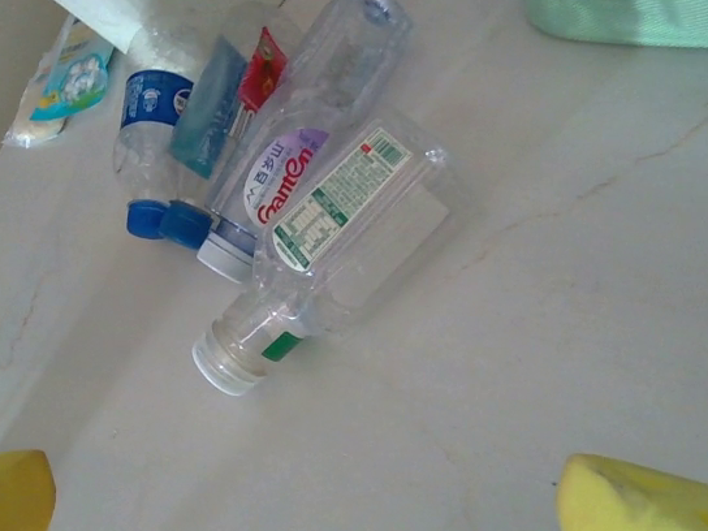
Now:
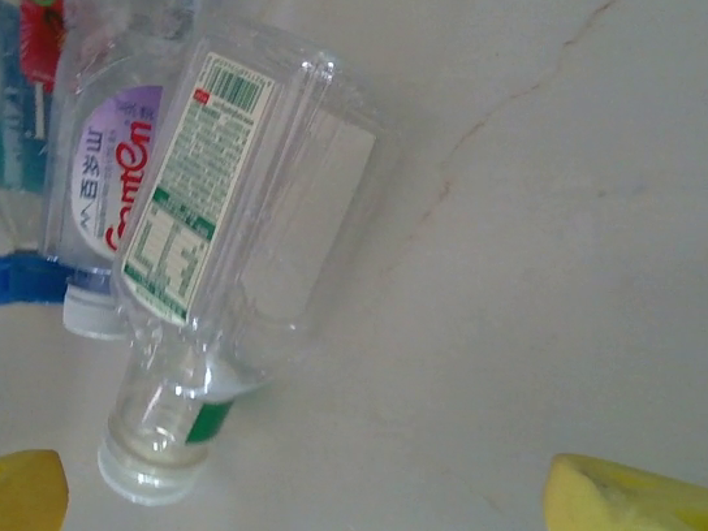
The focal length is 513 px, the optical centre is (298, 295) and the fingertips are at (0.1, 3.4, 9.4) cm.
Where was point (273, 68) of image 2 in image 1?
[413, 148]
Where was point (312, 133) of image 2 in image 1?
[411, 197]
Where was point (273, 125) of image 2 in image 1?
[403, 177]
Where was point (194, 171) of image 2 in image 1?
[346, 186]
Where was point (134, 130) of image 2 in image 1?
[302, 153]
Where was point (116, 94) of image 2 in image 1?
[302, 128]
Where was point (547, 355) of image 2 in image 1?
[512, 371]
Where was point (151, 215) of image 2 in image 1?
[307, 203]
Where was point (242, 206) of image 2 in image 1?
[368, 215]
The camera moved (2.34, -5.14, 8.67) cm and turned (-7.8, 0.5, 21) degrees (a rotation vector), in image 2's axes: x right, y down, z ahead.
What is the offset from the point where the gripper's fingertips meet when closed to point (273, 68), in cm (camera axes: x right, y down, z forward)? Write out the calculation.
Match in image 1: (413, 148)
Lens distortion: small
Corrected for the turn = (413, 148) rotated by (7.8, -0.5, -21) degrees = (338, 37)
Parallax in x = 338 - 273 = 65 px
Pixels from centre = 338 - 298 = 40 px
Depth = (focal length · move right - pixels from centre · move ahead) / parallax = (513 · 2.34 - 40 · 8.67) / 65 = (1200.42 - 346.8) / 65 = 853.62 / 65 = 13.1 cm
Right of the camera = (x - centre x) · depth / focal length = (273 - 298) · 13.1 / 513 = -0.6 cm
Down from the camera = (y - centre y) · depth / focal length = (68 - 295) · 13.1 / 513 = -5.8 cm
From the fingertips = (right, down, depth) - fingertips = (-0.6, -5.8, 13.1) - (0.1, 3.4, 9.4) = (-0.7, -9.2, 3.7) cm
If I closed now, would that point be between the fingertips? no
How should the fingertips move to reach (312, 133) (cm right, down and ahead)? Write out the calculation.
Match in image 1: (411, 197)
Lens distortion: small
Corrected for the turn = (411, 197) rotated by (7.8, -0.5, -21) degrees = (354, 89)
Parallax in y = 89 - 133 = -44 px
Pixels from centre = 89 - 295 = -206 px
Depth = (focal length · move down - pixels from centre · move ahead) / parallax = (513 · (-5.14) - (-206) · 8.67) / (-44) = (-2636.82 - (-1786.02)) / (-44) = -850.8 / (-44) = 19.3 cm
Right of the camera = (x - centre x) · depth / focal length = (312 - 298) · 19.3 / 513 = 0.5 cm
Down from the camera = (y - centre y) · depth / focal length = (133 - 295) · 19.3 / 513 = -6.1 cm
From the fingertips = (right, down, depth) - fingertips = (0.5, -6.1, 19.3) - (0.1, 3.4, 9.4) = (0.4, -9.5, 9.9) cm
If I closed now, would that point be between the fingertips? no
